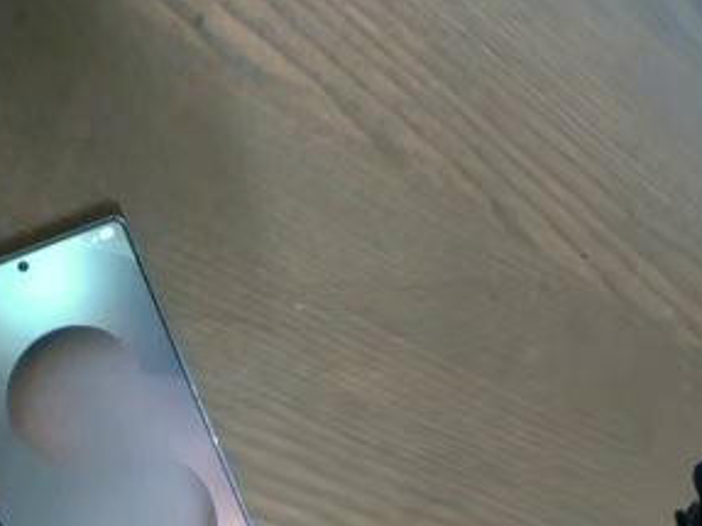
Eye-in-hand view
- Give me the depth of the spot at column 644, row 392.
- 46.4 centimetres.
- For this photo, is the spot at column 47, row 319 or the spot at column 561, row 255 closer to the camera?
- The spot at column 47, row 319.
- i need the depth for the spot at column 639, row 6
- 51.2 centimetres.
